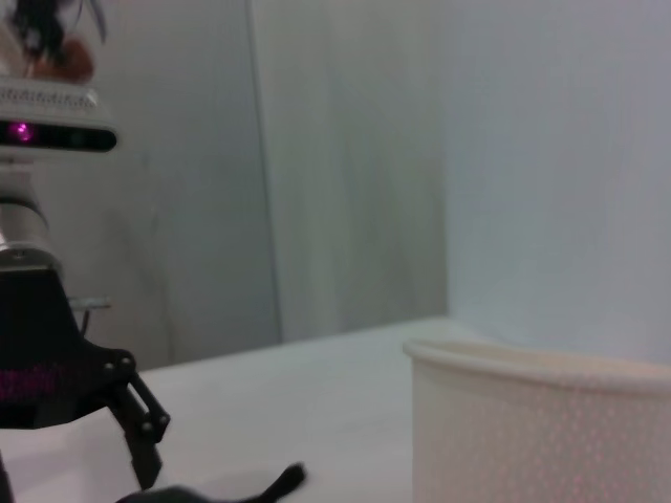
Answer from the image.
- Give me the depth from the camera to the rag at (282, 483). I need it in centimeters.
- About 47.6 centimeters.
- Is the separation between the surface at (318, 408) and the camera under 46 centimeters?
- no
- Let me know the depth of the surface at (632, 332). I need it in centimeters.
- Roughly 55.7 centimeters.
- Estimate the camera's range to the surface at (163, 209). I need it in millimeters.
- About 1727 millimeters.
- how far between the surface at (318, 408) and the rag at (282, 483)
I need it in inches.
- Close to 5.5 inches.
